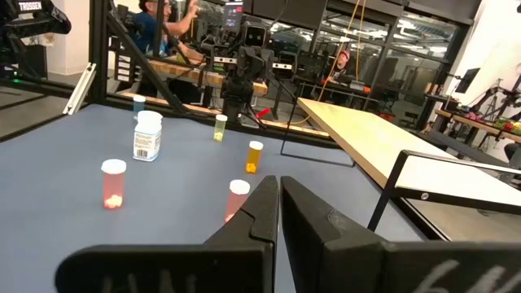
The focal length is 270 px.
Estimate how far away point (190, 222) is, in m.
0.36
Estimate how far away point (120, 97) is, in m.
0.76
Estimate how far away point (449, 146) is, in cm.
298.8
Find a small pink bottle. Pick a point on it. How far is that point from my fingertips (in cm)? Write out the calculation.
Where the fingertips would meet: at (284, 190), depth ~ 10.9 cm
Small pink bottle: at (112, 166), depth ~ 33.0 cm
Ahead = object depth - fingertip depth = 33.0 - 10.9 = 22.1 cm
Right of the fingertips ~ -19.2 cm
Down from the fingertips ~ 0.9 cm
Straight-line distance = sqrt(ahead**2 + right**2 + down**2) = sqrt(22.1**2 + (-19.2)**2 + 0.9**2) = 29.3 cm
